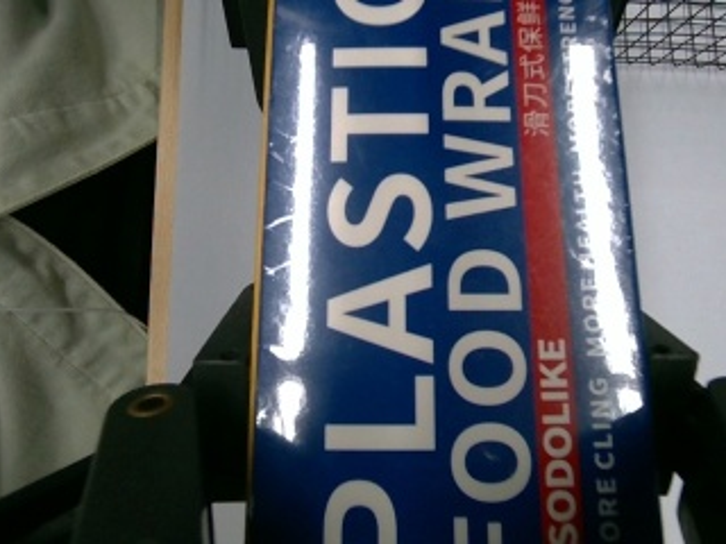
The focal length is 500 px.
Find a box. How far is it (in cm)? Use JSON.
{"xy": [452, 413], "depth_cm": 5.6}
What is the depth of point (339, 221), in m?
0.060
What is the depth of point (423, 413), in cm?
5.6
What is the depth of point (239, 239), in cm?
25.4
